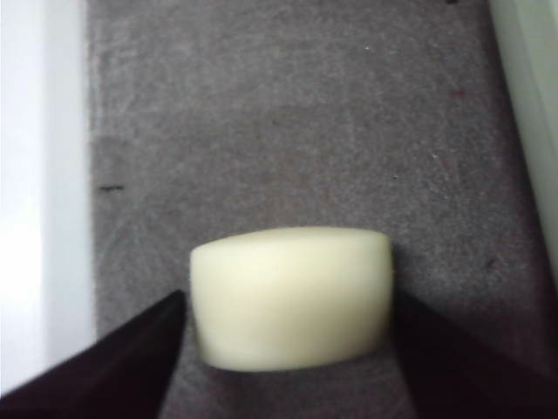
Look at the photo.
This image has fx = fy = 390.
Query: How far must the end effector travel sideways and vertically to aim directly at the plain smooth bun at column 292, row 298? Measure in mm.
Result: right by 1 millimetre, then up by 15 millimetres
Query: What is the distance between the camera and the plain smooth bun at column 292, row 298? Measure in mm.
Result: 99 millimetres
